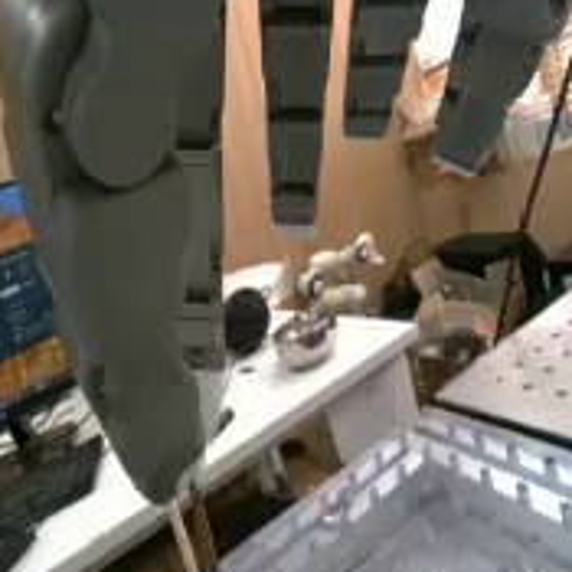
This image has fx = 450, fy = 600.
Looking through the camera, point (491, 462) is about 284 millimeters away.
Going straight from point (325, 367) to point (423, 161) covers 2829 millimeters.
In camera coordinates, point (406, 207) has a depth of 3353 millimeters.
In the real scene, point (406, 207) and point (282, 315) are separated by 2465 millimeters, point to point.
